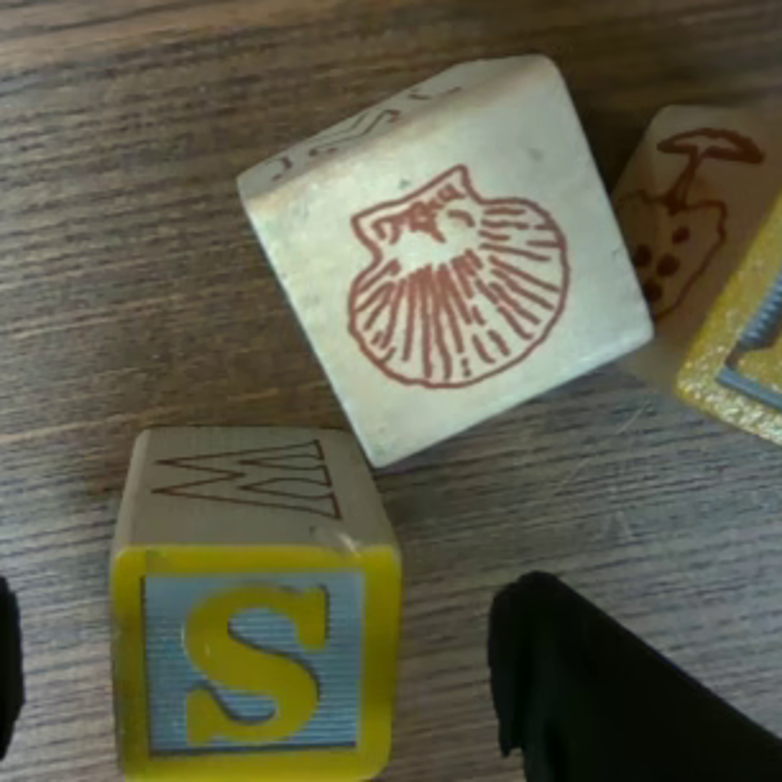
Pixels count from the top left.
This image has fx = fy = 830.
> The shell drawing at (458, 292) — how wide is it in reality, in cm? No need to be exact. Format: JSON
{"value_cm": 2}
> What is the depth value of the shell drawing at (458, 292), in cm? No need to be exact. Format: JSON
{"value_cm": 8}
